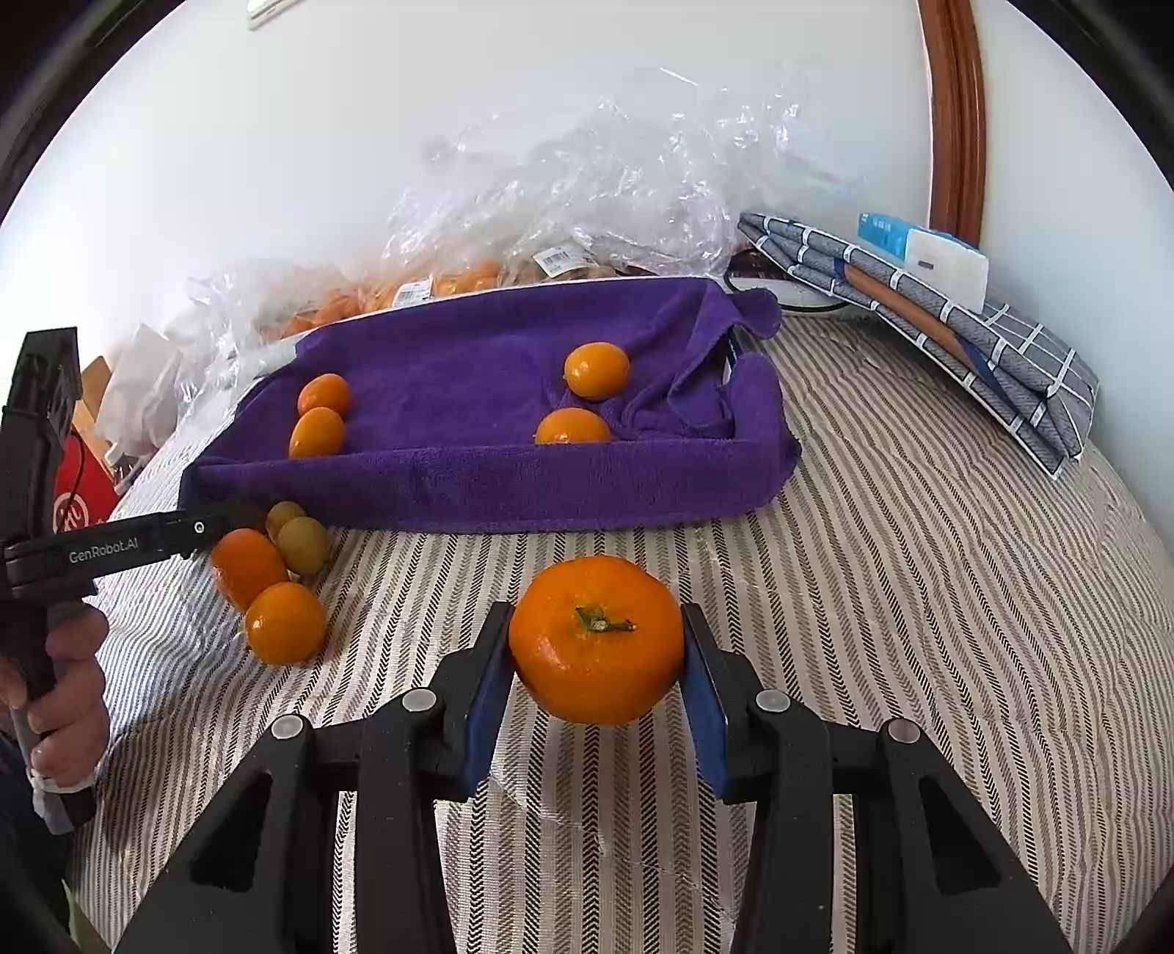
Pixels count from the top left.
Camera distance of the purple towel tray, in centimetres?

Approx. 17.4 centimetres

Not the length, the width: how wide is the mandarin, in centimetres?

Approx. 4.0 centimetres

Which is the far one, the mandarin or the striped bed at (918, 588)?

The striped bed

